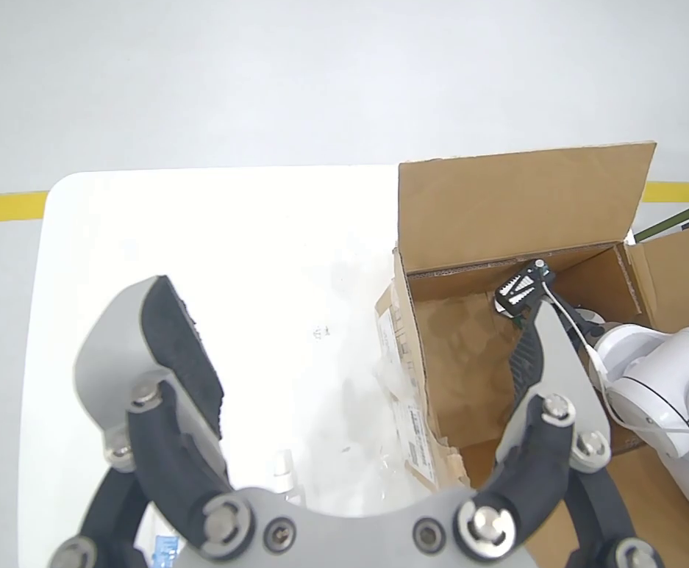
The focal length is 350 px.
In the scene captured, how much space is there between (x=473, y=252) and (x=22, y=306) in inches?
55.27

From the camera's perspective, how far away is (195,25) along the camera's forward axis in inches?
56.99

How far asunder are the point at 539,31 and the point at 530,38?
7.8 centimetres

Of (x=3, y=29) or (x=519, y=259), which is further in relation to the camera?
(x=3, y=29)

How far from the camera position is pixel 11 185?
123.6 centimetres

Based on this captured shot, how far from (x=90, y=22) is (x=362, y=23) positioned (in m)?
1.147

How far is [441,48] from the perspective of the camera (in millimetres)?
1513

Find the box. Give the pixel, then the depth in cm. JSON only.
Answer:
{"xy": [526, 206], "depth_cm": 37.5}

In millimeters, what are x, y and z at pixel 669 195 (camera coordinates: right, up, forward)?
(1418, 387, 1417)

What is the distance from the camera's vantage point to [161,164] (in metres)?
1.304

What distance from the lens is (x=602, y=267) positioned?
440 mm

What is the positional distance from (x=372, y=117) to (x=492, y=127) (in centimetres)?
50.3

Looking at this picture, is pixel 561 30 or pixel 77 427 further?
pixel 561 30

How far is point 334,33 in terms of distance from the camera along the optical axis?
1488 mm

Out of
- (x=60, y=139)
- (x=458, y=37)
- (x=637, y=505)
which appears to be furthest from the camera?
(x=458, y=37)

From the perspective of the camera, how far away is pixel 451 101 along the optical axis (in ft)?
4.742

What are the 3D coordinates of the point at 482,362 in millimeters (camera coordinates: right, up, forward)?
(210, -120, 526)

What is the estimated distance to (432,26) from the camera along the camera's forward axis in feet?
5.047
